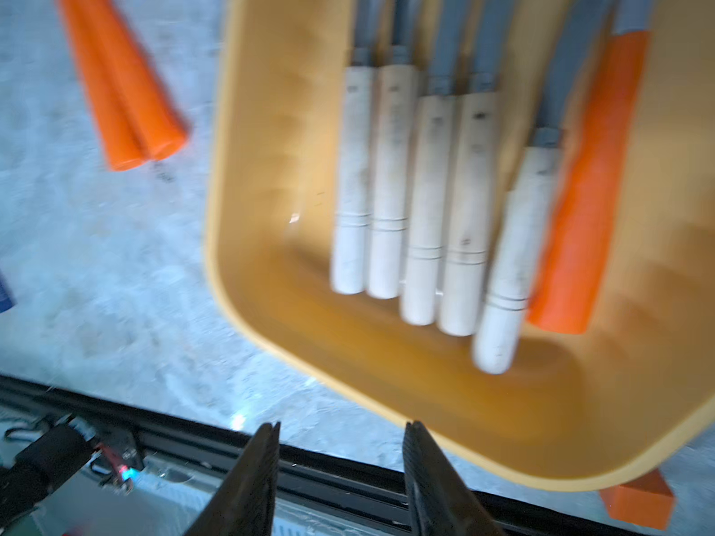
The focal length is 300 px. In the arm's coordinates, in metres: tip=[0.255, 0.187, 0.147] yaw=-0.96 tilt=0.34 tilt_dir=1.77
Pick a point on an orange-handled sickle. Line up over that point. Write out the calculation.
Orange-handled sickle: pixel (577, 253)
Going straight down, the gripper lands at: (391, 291)
Offset right in the image ≈ 0.100 m
Offset up in the image ≈ 0.031 m
Image right, in the arm's axes = (cos(yaw), sin(yaw)) = (cos(-0.96), sin(-0.96)) = (0.574, -0.819)
Image up, in the arm's axes = (-sin(yaw), cos(yaw)) = (0.819, 0.574)
Move = offset right * image right + offset up * image up = 0.100 * (0.574, -0.819) + 0.031 * (0.819, 0.574) = (0.083, -0.064) m
New position = tip + move = (0.255, 0.187) + (0.083, -0.064) = (0.338, 0.123) m
Length of the move = sqrt(0.083^2 + (-0.064)^2) = 0.105 m
Already lined up (within 0.02 m)? 0.105 >= 0.02, so no
